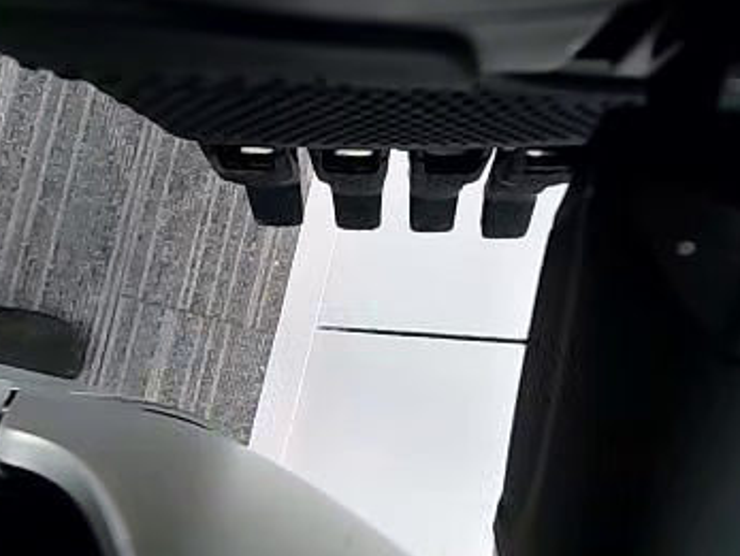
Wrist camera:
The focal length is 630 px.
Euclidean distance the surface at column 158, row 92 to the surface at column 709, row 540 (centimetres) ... 7
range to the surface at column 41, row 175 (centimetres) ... 55
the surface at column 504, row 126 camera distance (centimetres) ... 8
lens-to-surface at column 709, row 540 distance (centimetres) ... 4
